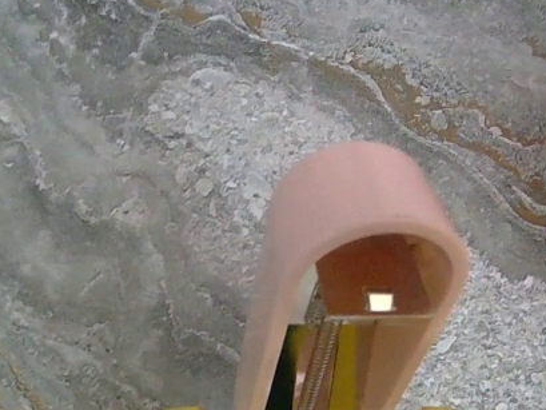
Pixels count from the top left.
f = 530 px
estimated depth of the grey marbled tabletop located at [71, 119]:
121 mm.
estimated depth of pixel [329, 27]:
141 mm.
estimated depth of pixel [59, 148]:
118 mm.
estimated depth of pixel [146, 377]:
108 mm.
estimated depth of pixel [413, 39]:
145 mm.
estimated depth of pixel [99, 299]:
111 mm.
